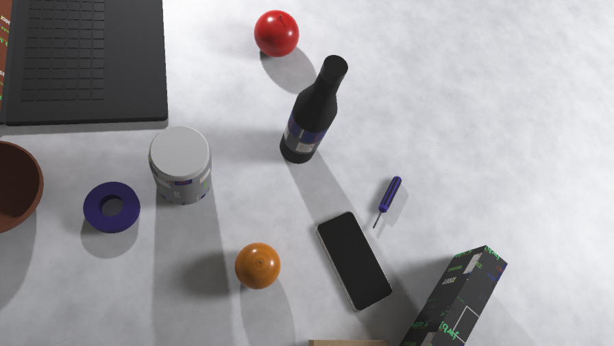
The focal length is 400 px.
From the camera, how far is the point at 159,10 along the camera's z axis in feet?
2.322

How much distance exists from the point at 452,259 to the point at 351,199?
19.6cm

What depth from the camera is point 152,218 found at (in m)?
0.588

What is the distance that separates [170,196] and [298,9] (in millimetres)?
458

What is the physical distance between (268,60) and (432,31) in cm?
37.1

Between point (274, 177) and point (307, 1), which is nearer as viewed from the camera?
point (274, 177)

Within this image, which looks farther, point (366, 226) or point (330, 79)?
point (366, 226)

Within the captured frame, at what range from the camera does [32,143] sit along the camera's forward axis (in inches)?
23.20

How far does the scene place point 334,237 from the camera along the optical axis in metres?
0.631

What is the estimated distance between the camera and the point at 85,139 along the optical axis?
0.609 m

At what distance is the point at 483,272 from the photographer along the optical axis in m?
0.580

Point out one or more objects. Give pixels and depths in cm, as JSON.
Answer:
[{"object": "bottle", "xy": [313, 112], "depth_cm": 53.3}, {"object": "jar", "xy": [181, 165], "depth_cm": 51.0}, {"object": "screwdriver", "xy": [388, 196], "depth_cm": 67.0}]

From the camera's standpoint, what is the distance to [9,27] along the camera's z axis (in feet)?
2.055

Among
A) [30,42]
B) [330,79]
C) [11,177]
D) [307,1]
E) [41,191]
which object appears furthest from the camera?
[307,1]

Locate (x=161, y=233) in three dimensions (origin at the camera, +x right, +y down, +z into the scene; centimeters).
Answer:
(-21.1, 8.8, 58.4)

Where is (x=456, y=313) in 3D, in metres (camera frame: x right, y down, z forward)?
(0.205, 0.192, 0.549)

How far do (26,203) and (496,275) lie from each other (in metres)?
0.671

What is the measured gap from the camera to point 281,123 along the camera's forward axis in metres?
0.694
